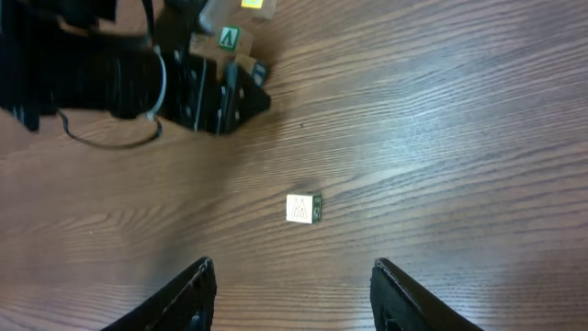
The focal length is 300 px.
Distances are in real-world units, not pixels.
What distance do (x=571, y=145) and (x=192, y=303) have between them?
320mm

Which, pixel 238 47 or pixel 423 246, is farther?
pixel 238 47

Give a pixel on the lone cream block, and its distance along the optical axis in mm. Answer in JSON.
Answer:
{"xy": [303, 208], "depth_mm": 323}

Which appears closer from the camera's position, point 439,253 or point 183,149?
point 439,253

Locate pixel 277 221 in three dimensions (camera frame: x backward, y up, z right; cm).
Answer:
(-37.1, -7.1, -1.8)

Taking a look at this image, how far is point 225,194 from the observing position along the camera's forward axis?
40.5 cm

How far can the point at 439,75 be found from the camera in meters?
0.294

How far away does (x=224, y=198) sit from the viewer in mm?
405

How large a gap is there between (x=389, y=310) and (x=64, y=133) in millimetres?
680

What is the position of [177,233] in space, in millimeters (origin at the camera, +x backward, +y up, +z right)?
(-442, -102, -169)

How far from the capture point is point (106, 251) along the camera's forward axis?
513 millimetres

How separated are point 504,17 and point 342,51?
154mm

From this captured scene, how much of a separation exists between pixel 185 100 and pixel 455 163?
26.1 cm

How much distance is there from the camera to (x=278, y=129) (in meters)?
0.370

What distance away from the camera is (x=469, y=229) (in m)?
0.282

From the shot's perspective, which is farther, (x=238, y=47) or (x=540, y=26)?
(x=238, y=47)

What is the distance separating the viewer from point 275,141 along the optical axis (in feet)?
1.223

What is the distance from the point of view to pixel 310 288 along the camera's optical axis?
0.352m
